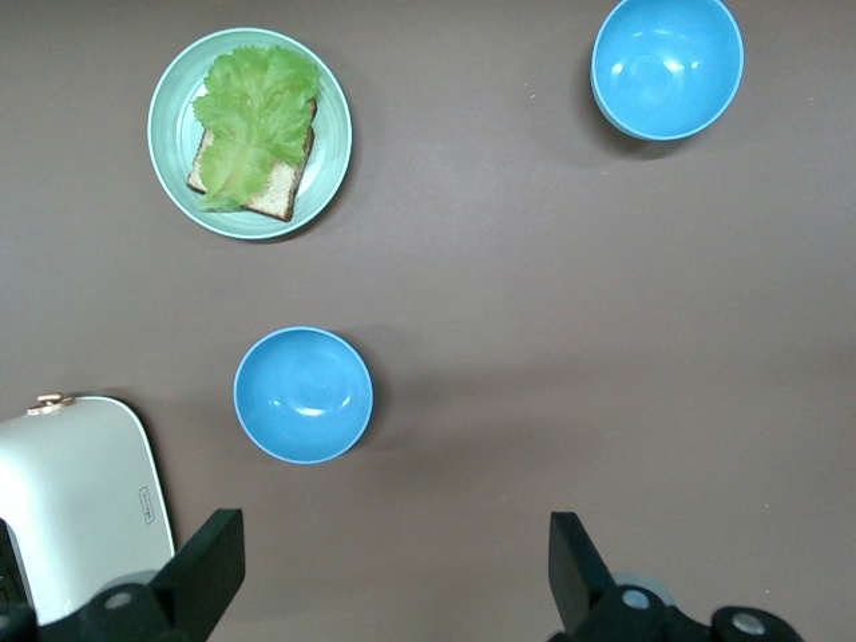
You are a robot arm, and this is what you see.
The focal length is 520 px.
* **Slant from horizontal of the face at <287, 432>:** 53°
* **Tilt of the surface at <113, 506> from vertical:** 0°
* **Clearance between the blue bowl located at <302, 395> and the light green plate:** 0.092 m
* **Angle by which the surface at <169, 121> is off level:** 34°
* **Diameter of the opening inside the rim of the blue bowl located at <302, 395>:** 0.119 m
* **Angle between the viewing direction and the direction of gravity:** 6°
